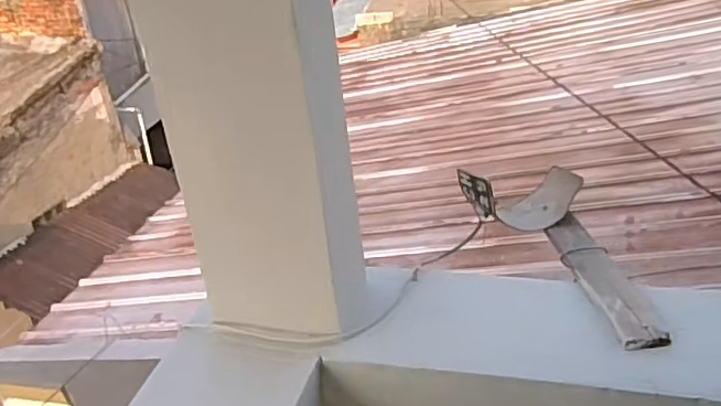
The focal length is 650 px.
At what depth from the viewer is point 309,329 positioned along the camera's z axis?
88.6cm

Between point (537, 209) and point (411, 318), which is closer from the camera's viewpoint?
point (411, 318)

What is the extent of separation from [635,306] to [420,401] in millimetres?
315

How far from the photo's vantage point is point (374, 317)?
0.900m

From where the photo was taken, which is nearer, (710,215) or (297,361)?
(297,361)

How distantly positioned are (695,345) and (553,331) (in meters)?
0.171

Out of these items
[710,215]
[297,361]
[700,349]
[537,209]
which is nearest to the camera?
[700,349]

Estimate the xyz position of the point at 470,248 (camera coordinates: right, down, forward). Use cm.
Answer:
(49.0, 20.5, 289.5)

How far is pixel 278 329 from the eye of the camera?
90.2cm

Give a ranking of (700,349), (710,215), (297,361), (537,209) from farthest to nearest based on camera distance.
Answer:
(710,215)
(537,209)
(297,361)
(700,349)

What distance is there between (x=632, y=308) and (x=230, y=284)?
1.780 ft

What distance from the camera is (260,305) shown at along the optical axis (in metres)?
0.903

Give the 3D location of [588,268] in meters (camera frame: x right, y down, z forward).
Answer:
(0.334, 0.096, 0.949)

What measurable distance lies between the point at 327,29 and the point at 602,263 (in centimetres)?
52.2

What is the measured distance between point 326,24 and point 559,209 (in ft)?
1.692

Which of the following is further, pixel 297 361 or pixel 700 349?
pixel 297 361

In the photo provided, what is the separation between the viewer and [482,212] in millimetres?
1053

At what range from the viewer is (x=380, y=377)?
0.848 m

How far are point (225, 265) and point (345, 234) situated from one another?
0.572 feet

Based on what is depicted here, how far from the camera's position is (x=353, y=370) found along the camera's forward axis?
84.4 cm

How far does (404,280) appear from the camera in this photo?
3.174 feet

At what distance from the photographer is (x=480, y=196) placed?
105.5cm

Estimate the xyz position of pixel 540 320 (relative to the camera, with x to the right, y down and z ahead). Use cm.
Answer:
(24.6, 16.0, 88.5)
